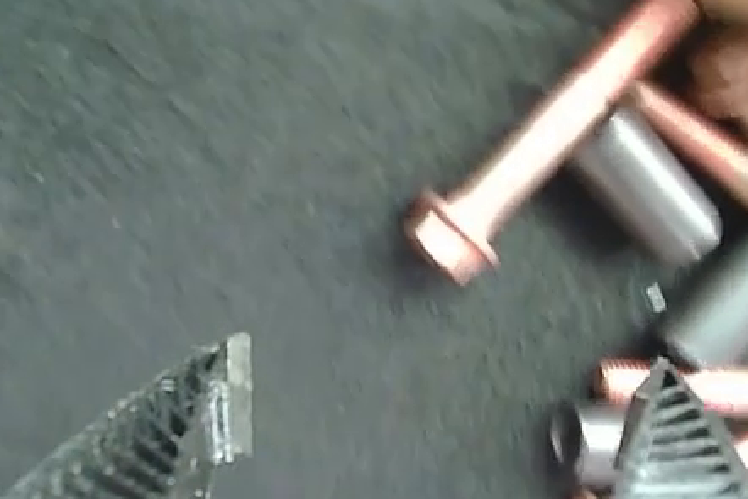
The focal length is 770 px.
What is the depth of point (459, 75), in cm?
15.3
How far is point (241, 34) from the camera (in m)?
0.147
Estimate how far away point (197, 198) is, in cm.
15.2
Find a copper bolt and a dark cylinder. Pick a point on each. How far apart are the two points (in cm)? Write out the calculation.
Copper bolt: pixel (451, 227), depth: about 14.4 cm
Dark cylinder: pixel (632, 171), depth: about 15.1 cm
Offset across the image: about 3.8 cm
Depth offset = 15.1 - 14.4 = 0.7 cm
Straight-line distance = sqrt(offset across the image^2 + depth offset^2) = sqrt(3.8^2 + 0.7^2) = 3.9 cm
